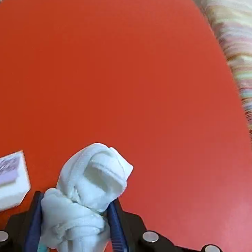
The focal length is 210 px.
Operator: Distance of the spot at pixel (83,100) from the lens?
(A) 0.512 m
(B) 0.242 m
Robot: (B)
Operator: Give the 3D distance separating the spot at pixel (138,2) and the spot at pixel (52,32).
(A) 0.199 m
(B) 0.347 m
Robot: (A)
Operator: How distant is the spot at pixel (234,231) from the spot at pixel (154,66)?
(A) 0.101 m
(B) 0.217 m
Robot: (B)
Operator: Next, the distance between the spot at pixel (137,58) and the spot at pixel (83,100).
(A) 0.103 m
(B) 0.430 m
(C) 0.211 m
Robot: (A)
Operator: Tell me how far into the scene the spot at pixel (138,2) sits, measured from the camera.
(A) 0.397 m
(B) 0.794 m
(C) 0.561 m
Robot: (A)
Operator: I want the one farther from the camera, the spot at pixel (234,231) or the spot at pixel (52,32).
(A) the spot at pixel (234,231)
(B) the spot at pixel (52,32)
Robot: (B)
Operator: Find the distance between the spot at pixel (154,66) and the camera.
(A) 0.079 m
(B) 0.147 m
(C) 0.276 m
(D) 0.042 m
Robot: (C)
